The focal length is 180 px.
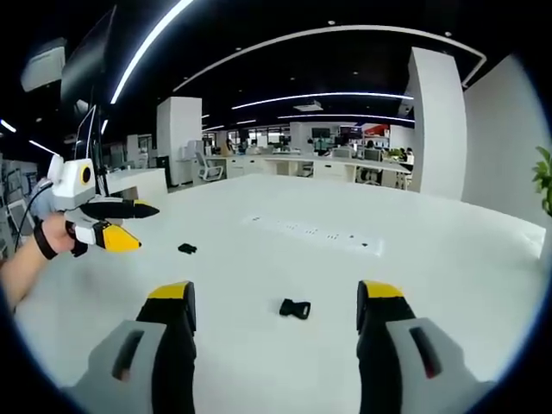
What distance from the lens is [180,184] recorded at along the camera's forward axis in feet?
13.388

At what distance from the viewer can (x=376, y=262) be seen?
215mm

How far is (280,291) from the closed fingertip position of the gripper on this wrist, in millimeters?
65

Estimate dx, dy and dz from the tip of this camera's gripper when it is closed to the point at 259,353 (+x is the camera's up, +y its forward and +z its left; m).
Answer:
(-0.061, -0.020, 0.024)

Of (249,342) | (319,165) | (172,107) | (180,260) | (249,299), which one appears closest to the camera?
(249,342)

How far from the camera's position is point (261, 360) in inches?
3.96

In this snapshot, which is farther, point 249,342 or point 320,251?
point 320,251

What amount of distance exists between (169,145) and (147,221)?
4359 millimetres

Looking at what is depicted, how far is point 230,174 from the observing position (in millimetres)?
2970

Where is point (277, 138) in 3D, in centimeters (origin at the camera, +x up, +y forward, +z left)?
(169.9, 435.8, -3.8)

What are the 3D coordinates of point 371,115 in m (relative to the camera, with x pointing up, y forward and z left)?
(2.347, 3.795, -2.469)

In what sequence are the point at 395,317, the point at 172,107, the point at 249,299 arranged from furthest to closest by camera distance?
the point at 172,107 → the point at 249,299 → the point at 395,317

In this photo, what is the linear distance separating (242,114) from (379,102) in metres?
3.600

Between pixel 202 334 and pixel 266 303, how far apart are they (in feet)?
0.238

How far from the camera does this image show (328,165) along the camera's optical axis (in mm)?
2005

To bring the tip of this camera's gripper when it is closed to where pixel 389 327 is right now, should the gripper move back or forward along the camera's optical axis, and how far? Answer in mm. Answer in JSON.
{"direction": "back", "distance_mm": 70}

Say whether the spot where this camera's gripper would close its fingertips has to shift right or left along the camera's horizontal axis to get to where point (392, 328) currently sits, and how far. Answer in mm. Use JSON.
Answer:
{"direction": "right", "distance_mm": 42}

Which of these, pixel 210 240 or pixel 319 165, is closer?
pixel 210 240

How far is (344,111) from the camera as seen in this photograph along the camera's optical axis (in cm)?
402.8

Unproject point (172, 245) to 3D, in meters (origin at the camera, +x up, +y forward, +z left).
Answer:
(-0.068, 0.270, 0.178)

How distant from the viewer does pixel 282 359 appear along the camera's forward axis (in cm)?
10.2

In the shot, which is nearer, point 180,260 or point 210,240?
point 180,260

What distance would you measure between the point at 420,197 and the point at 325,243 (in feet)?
1.838

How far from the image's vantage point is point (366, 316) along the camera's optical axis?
75 millimetres

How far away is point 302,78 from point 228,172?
8.193 ft

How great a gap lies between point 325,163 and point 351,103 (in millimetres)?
3164

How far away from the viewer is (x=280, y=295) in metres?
0.175
